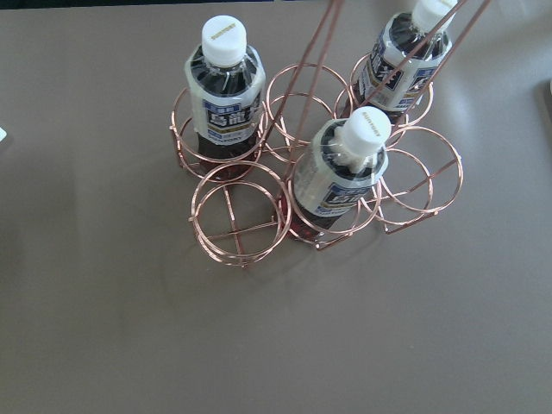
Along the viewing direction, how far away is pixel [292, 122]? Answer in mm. 503 millimetres.
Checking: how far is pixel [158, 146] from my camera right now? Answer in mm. 468 millimetres.
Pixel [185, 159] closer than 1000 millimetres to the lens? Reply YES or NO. YES.
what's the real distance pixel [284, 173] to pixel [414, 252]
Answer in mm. 183 millimetres.
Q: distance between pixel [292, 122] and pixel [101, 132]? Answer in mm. 227 millimetres.
